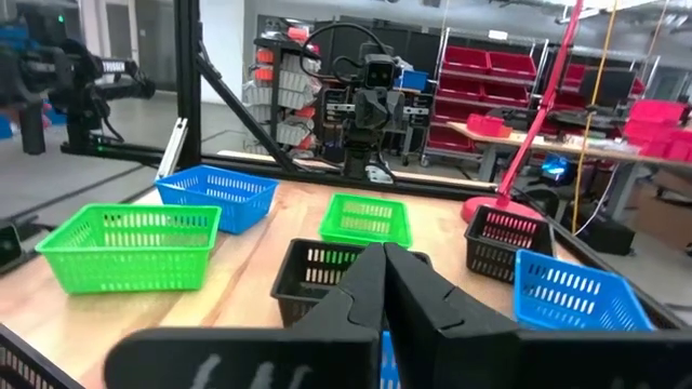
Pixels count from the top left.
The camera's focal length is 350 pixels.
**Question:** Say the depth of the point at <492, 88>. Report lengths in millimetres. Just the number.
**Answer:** 3733

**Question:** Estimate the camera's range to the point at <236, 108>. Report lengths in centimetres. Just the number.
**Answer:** 70.5

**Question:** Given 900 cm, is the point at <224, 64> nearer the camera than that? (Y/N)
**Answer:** Y.

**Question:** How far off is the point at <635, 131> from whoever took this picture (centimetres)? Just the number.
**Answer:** 232.4

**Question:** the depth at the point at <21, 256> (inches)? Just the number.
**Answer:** 14.5

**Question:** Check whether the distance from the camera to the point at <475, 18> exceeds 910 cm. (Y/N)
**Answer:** N.

